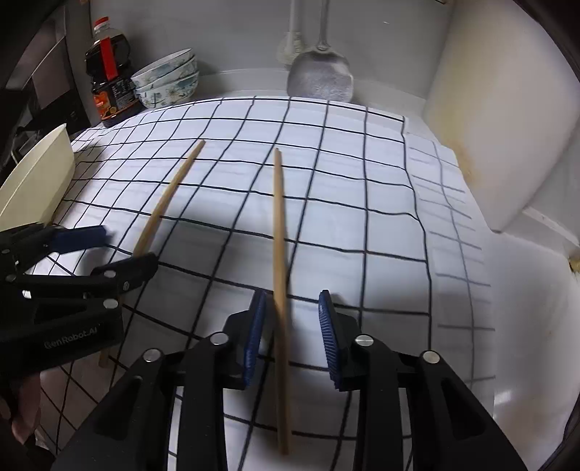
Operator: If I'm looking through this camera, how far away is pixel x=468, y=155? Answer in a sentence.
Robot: It's about 0.20 m away.
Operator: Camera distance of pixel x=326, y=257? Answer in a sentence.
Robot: Its depth is about 0.14 m.
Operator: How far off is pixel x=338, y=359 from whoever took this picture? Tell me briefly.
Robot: Approximately 0.07 m.
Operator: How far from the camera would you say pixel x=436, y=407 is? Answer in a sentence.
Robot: The depth is 0.04 m.
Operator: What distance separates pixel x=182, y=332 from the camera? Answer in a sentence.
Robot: The depth is 0.12 m.
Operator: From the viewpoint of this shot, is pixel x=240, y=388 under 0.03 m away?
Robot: No
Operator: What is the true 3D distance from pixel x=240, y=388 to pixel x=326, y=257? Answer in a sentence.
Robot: I get 0.10 m.
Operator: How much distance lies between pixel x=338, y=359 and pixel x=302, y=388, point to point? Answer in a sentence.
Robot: My estimate is 0.05 m.
